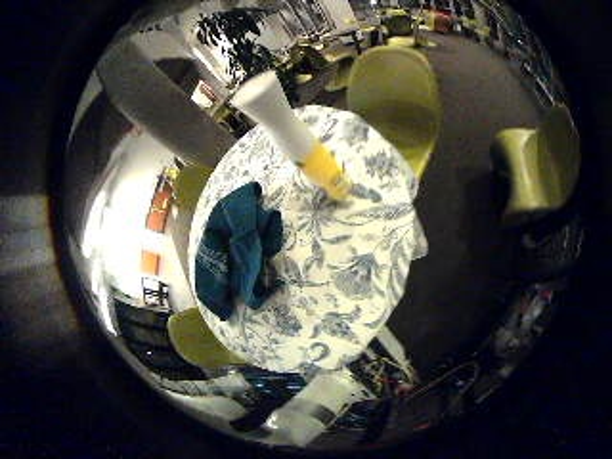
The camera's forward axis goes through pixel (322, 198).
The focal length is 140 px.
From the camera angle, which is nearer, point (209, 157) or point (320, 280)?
point (320, 280)

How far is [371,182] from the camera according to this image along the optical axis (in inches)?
11.55

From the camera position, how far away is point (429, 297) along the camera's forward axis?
2.326 ft

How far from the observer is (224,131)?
4.610 feet

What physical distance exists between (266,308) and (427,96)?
0.870 meters

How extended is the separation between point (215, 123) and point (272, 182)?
160.2 cm

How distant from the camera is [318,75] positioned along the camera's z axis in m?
2.553

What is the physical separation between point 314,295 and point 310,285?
2.1 centimetres

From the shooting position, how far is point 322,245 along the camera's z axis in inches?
11.05

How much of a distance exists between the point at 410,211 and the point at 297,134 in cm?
22.9

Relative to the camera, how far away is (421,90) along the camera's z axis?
0.429 metres

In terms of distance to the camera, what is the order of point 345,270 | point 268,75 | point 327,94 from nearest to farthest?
1. point 268,75
2. point 345,270
3. point 327,94

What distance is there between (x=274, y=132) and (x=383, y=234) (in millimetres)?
235

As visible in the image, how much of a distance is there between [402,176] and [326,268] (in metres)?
0.238

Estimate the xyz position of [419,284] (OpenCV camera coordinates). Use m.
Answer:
(0.650, 0.646, 0.781)

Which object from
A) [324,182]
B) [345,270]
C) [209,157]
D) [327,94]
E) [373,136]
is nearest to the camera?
[324,182]

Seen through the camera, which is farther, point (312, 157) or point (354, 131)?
point (354, 131)

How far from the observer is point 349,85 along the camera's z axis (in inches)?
24.35

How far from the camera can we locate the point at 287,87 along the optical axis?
4.811 feet

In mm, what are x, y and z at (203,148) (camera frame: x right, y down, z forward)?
(-1378, -486, 1247)

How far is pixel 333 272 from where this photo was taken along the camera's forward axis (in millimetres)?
250

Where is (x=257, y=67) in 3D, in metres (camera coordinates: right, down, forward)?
(-0.769, -1.364, 1.156)

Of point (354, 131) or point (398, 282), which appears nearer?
point (398, 282)
